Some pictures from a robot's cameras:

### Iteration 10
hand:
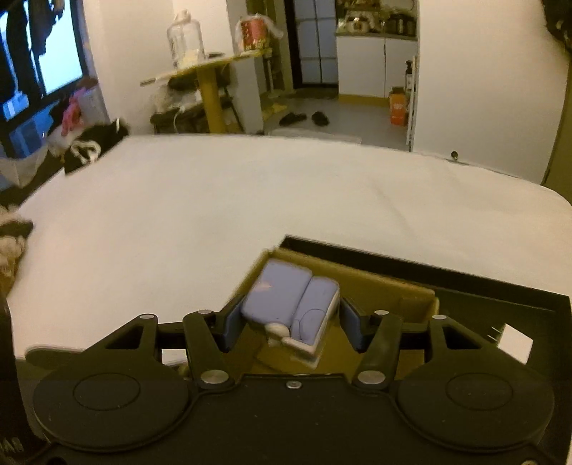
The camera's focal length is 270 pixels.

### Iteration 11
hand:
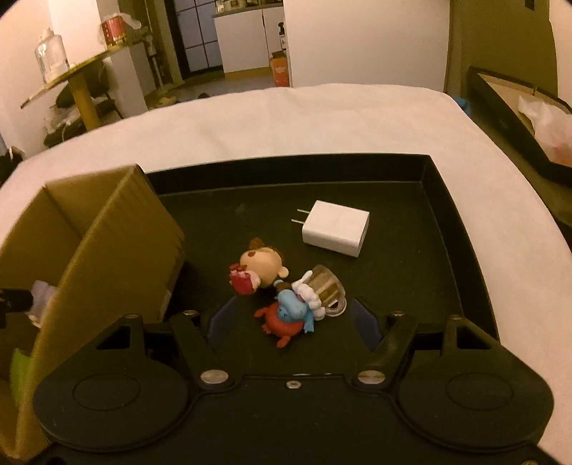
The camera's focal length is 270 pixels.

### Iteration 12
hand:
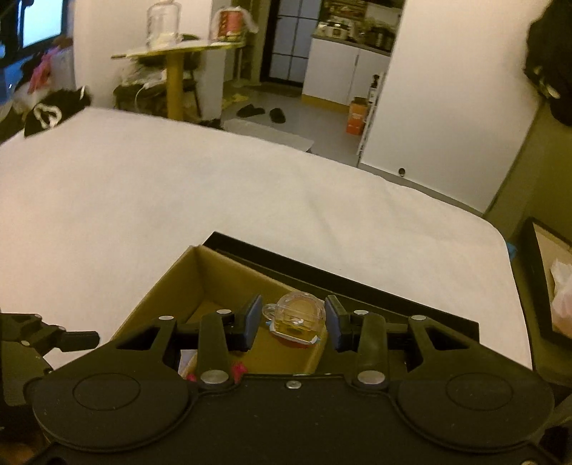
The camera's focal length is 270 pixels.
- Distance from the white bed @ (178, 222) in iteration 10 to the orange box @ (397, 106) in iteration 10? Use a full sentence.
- A string stretched from the orange box @ (397, 106) in iteration 10 to the white bed @ (178, 222) in iteration 10 would measure 1.913 m.
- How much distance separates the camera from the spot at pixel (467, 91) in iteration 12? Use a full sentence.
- The camera is separated from the spot at pixel (467, 91) in iteration 12 by 1.016 m.
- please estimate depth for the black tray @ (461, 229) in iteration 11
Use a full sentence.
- The range from the camera to the black tray @ (461, 229) in iteration 11 is 0.172 m.
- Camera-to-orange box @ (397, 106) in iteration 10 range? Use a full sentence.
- The range from the camera to the orange box @ (397, 106) in iteration 10 is 1.758 m.
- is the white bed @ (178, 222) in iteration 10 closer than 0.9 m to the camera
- Yes
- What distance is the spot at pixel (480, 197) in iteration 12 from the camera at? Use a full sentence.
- The distance from the camera to the spot at pixel (480, 197) in iteration 12 comes out to 1.349 m.
